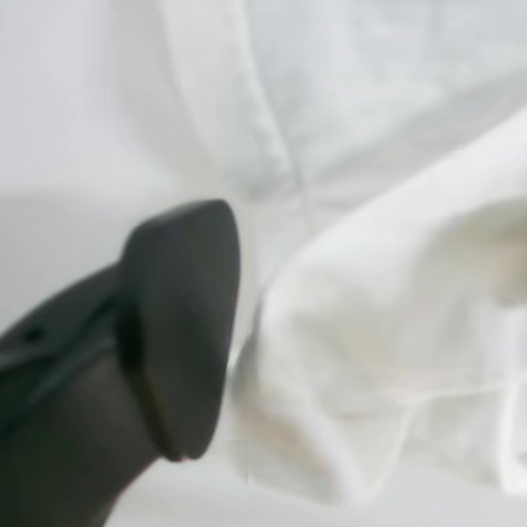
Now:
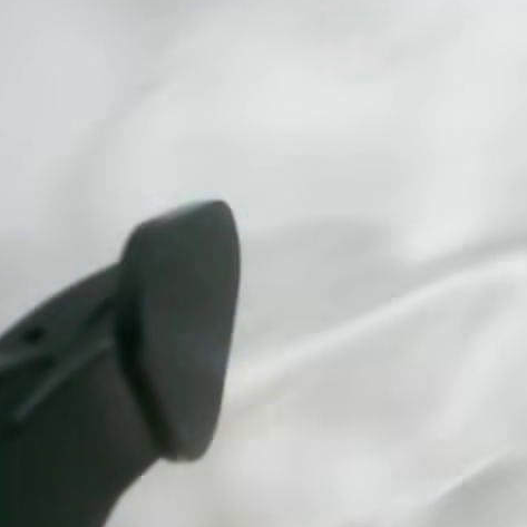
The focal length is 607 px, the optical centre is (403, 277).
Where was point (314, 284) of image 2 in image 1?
[406, 118]
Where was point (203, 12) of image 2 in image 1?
out of view
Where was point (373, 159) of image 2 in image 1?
out of view
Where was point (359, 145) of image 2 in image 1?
out of view
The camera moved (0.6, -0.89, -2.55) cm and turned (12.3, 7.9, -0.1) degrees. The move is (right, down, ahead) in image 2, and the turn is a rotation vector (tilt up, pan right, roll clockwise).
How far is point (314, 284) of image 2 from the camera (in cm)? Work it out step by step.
Match in image 1: (406, 118)
Lens distortion: small
Without the rotation = (406, 118) rotated by (-12.3, -7.9, 0.1) degrees = (323, 251)
Parallax in y = 251 - 284 = -33 px
Pixels from centre = 251 - 277 = -26 px
Depth = (focal length * move down - pixels from centre * move ahead) / parallax = (607 * (-0.89) - (-26) * (-2.55)) / (-33) = (-540.23 - 66.3) / (-33) = -606.53 / (-33) = 18.4 cm
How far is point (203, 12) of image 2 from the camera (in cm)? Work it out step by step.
Match in image 1: out of view, so can't triangulate
Estimated depth: about 17.6 cm
